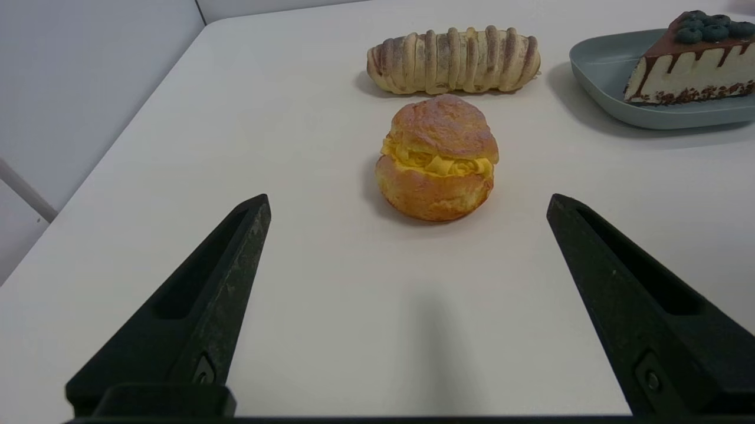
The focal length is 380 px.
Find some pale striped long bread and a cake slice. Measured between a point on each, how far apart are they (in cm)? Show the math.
Pale striped long bread: pixel (473, 60), depth ≈ 31.3 cm
Cake slice: pixel (696, 66), depth ≈ 27.0 cm
Gap in the image plane ≈ 15.1 cm
Depth gap = 31.3 - 27.0 = 4.3 cm
Straight-line distance = sqrt(gap in the image plane^2 + depth gap^2) = sqrt(15.1^2 + 4.3^2) = 15.7 cm
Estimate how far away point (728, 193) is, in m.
0.226
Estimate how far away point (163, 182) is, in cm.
29.7
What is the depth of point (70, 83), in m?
0.312
